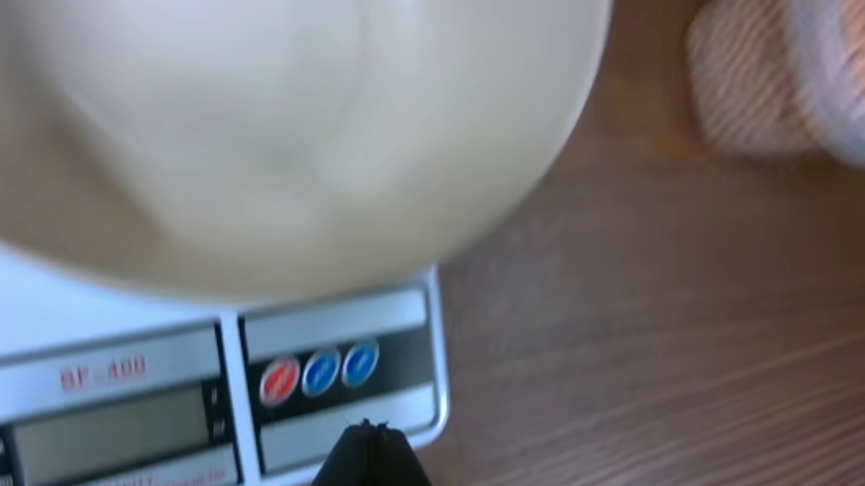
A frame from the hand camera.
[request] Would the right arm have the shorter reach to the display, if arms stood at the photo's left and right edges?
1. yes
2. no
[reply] 2
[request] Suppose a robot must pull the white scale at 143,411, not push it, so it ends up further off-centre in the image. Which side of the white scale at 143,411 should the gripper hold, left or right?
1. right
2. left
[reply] 2
